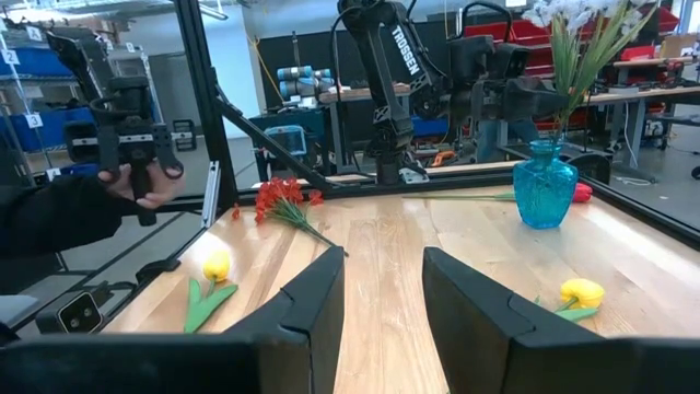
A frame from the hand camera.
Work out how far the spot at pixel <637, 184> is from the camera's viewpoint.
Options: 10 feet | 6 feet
10 feet
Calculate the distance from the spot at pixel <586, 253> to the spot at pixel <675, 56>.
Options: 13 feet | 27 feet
13 feet
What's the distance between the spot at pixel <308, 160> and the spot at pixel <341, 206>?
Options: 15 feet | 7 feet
7 feet
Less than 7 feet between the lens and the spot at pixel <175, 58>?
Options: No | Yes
No
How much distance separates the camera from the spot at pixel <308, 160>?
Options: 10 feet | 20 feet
10 feet
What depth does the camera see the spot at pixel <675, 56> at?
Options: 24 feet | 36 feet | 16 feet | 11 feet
11 feet
